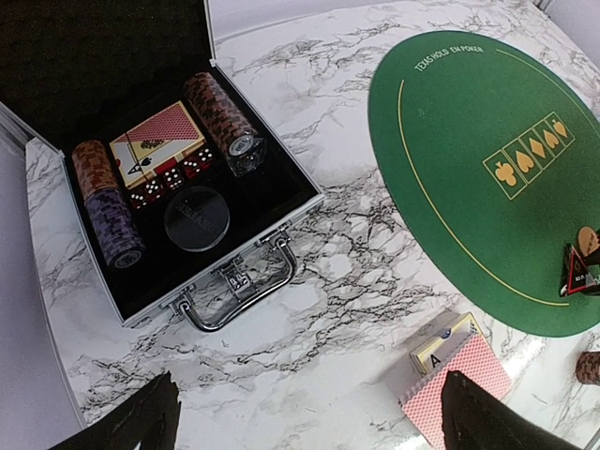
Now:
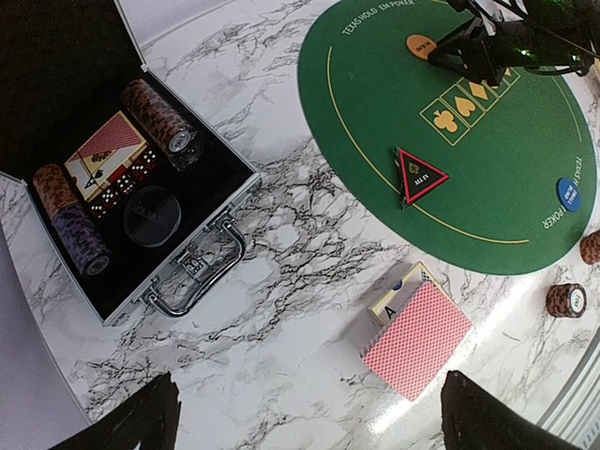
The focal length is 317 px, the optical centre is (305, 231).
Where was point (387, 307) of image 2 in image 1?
[433, 356]
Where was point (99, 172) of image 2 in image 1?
[147, 160]
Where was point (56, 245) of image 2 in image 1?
[85, 227]
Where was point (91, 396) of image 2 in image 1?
[90, 396]
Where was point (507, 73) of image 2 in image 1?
[563, 134]
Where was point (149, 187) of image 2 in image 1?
[199, 188]
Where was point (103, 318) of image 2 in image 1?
[124, 317]
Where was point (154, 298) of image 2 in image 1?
[186, 307]
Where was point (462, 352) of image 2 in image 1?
hidden
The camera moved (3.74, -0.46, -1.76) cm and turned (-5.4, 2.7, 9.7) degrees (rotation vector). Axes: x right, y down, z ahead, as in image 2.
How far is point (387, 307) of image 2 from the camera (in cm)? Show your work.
In image 1: (433, 356)
Lens distortion: too large to triangulate
Estimated depth ≈ 26.9 cm
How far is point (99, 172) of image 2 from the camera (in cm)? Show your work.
In image 1: (147, 160)
Lens distortion: too large to triangulate
Estimated depth ≈ 28.0 cm
